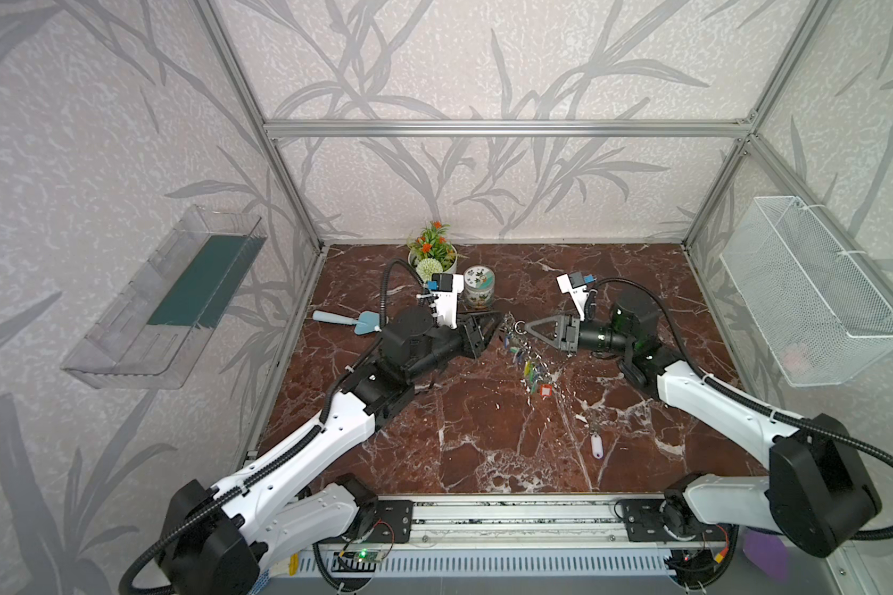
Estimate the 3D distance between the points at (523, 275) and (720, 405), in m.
0.698
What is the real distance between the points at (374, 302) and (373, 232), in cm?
27.4
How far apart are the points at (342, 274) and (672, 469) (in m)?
0.978
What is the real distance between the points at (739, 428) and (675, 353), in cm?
15.6
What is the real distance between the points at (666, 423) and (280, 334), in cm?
100.5
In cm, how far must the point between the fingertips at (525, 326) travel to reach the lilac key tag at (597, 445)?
33.4
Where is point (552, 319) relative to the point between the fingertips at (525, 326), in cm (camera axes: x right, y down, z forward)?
4.6, -1.7, -2.5
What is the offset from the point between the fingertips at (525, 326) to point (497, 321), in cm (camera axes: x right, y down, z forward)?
-5.4, -1.4, -4.4
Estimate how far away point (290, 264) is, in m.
1.138
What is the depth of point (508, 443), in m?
0.852
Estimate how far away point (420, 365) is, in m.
0.600
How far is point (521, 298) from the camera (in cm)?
110.8
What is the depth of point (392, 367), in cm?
58.1
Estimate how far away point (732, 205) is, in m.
1.095
